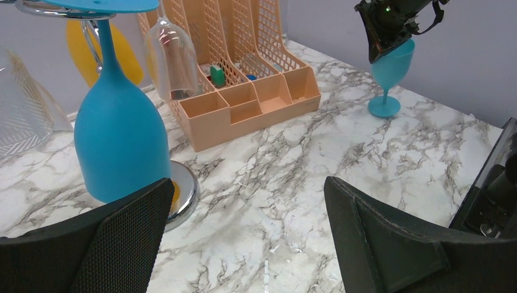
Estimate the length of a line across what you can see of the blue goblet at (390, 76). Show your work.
Real size ~ 6.6 cm
Edges: (372, 72), (401, 79)
Size in the image = sqrt((401 - 372)**2 + (79 - 72)**2) = 30 px
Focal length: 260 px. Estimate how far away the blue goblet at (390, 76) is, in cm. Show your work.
Depth = focal length * real size / size in the image = 260 * 6.6 / 30 = 57.2 cm
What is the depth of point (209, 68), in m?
0.754
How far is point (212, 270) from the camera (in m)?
0.378
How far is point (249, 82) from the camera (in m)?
0.576
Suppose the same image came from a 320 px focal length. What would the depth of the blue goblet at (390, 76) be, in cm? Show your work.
Depth = focal length * real size / size in the image = 320 * 6.6 / 30 = 70.4 cm
